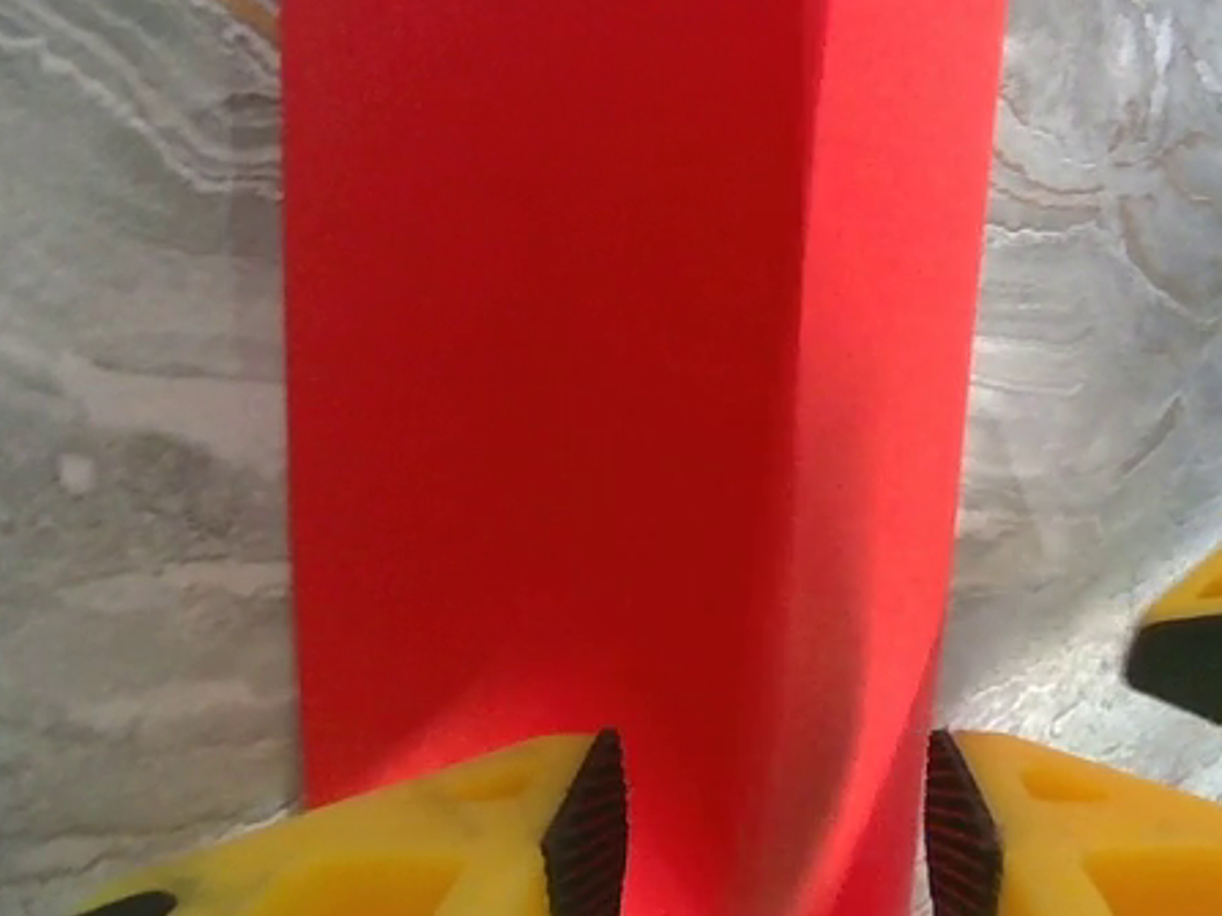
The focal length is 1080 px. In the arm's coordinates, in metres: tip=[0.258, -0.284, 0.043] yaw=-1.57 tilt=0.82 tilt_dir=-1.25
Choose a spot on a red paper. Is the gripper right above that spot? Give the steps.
Red paper: at (641, 124)
Spot straight below the gripper: (579, 680)
Gap right in the picture ≈ 0.008 m
Gap up in the picture ≈ 0.057 m
Picture right, in the arm's axes = (cos(yaw), sin(yaw)) = (cos(-1.57), sin(-1.57)) = (0.001, -1.000)
Picture up, in the arm's axes = (-sin(yaw), cos(yaw)) = (1.000, 0.001)
Move = gap right · picture right + gap up · picture up = 0.008 · (0.001, -1.000) + 0.057 · (1.000, 0.001) = (0.057, -0.008) m
Target = tip + move = (0.258, -0.284) + (0.057, -0.008) = (0.315, -0.292) m
Distance to move = √(0.057² + (-0.008)²) = 0.058 m
Lined up (within 0.02 m)? 0.058 ≥ 0.02, so no
